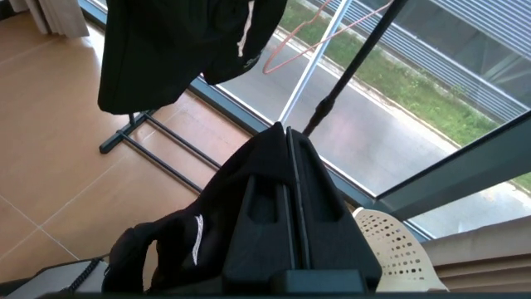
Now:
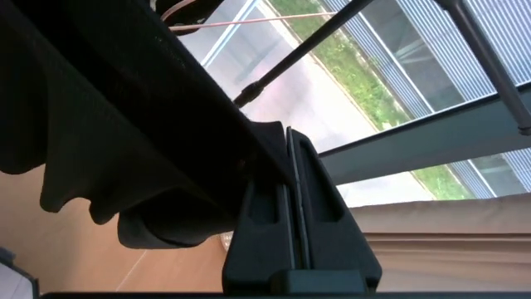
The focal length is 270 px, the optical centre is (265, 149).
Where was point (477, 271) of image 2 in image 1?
out of view
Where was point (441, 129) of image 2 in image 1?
out of view
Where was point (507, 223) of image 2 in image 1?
out of view
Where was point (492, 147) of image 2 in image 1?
out of view
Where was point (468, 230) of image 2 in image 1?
out of view
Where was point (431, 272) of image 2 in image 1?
out of view
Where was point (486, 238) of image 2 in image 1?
out of view
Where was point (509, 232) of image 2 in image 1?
out of view
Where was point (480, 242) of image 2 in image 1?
out of view
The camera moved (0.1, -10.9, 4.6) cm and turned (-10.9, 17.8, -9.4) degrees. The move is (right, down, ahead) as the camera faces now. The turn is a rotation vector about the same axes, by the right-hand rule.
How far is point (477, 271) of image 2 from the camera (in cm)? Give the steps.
In image 1: out of view, so can't triangulate
Depth by eye: about 83.9 cm
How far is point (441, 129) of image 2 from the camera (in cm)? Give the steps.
In image 1: out of view, so can't triangulate
Depth by eye: about 69.6 cm
